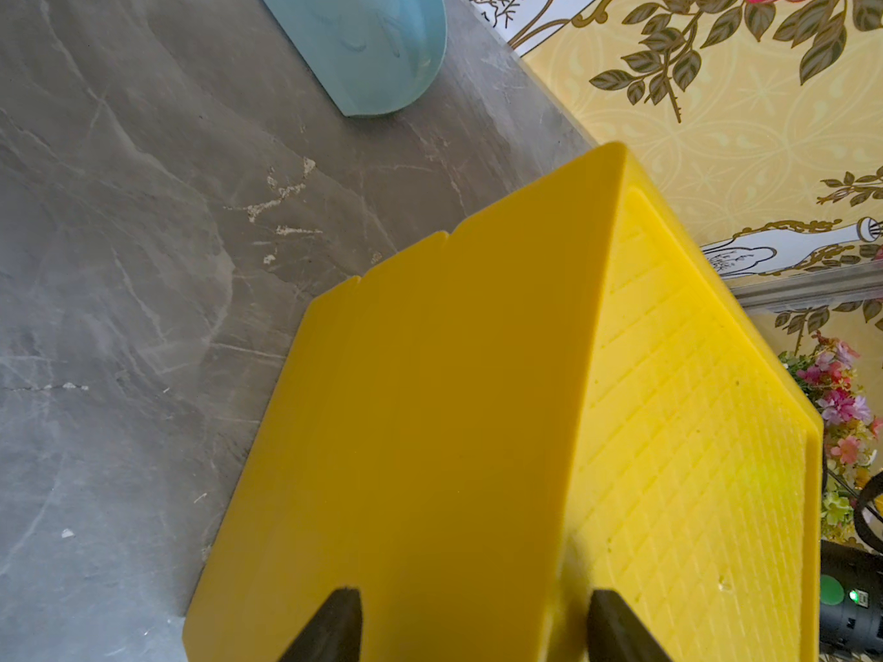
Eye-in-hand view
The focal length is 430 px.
my fingertips and the blue dustpan, less than 300mm apart?

No.

